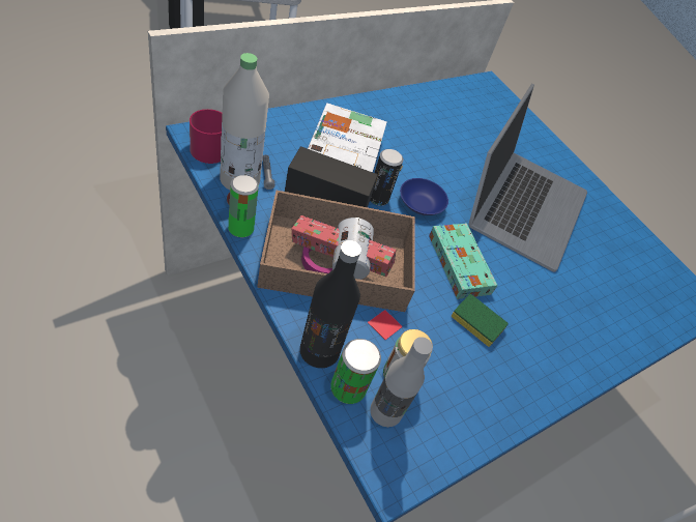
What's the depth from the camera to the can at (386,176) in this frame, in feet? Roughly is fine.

4 ft

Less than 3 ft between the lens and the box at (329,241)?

no

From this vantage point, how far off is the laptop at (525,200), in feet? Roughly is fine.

5 ft

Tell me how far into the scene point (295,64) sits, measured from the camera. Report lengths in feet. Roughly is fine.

5 ft

